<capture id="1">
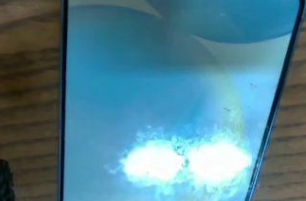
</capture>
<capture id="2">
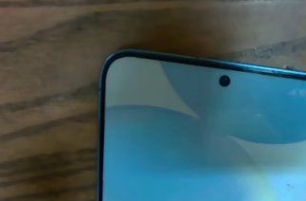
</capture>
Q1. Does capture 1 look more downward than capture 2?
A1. Yes.

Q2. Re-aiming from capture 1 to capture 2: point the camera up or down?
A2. Up.

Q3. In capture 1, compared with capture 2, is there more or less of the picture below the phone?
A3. More.

